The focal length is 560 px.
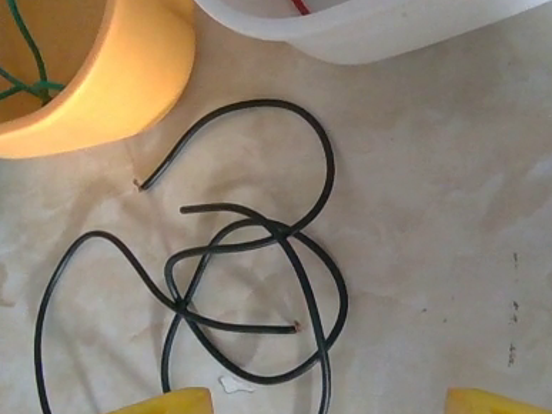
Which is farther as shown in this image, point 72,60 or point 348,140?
point 72,60

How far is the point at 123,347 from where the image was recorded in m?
0.266

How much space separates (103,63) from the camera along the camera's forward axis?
7.98 inches

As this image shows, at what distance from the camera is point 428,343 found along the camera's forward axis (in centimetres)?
20.0

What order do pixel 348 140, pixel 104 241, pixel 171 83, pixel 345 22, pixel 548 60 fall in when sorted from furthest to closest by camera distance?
pixel 104 241 > pixel 171 83 > pixel 348 140 > pixel 548 60 > pixel 345 22

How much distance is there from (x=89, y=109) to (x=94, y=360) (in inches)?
4.85

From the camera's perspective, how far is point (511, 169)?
19.2cm

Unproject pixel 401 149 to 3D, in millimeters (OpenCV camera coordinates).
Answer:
(48, -22, 212)

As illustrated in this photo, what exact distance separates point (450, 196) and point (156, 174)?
0.442ft

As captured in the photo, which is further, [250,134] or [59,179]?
[59,179]

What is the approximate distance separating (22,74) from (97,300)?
0.130m

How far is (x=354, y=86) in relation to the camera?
8.83 inches

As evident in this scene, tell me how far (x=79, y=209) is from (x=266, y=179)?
10.6cm

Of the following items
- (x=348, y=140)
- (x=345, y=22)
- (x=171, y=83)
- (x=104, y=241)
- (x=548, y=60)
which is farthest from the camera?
(x=104, y=241)

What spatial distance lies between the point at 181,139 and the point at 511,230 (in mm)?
148

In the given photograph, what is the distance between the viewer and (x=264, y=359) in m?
0.231

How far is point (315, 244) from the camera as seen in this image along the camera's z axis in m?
0.223

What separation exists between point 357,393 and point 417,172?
0.284ft

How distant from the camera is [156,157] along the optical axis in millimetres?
268

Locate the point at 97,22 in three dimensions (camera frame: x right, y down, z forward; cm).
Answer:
(-9.0, -9.4, 29.2)

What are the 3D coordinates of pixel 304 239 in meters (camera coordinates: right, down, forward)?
(0.012, 0.013, 0.225)

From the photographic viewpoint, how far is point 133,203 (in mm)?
272
